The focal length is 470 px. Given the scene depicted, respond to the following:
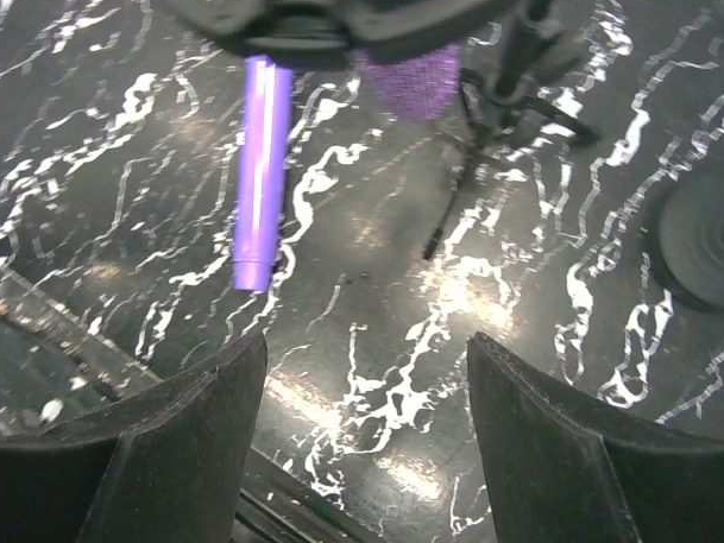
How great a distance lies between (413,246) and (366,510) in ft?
0.66

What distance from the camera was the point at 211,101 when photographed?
0.39 meters

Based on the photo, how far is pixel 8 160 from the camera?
397mm

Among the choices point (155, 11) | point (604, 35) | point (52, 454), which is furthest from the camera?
point (155, 11)

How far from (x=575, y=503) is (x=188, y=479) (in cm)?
6.7

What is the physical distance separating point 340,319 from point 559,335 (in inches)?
6.51

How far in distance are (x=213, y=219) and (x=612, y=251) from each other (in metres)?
0.31

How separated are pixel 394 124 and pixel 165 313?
23.6 cm

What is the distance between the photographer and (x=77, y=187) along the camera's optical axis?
1.276ft

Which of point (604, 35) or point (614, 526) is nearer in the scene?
point (614, 526)

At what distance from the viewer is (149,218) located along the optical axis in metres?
0.38

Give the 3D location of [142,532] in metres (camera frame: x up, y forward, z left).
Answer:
(-0.040, 0.070, 0.033)

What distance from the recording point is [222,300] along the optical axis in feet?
1.21

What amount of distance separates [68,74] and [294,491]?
394 millimetres

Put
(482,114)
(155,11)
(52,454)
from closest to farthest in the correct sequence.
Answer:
1. (52,454)
2. (482,114)
3. (155,11)

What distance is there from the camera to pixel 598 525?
6.3cm

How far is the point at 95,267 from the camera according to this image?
1.244 feet

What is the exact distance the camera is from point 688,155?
1.166ft

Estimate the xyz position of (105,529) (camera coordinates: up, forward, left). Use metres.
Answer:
(-0.035, 0.062, 0.035)

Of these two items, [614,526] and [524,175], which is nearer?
[614,526]

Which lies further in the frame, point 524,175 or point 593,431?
point 524,175

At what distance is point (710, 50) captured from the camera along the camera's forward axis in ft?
1.20

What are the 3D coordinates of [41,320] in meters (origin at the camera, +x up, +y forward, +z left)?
(-0.040, 0.383, 0.264)
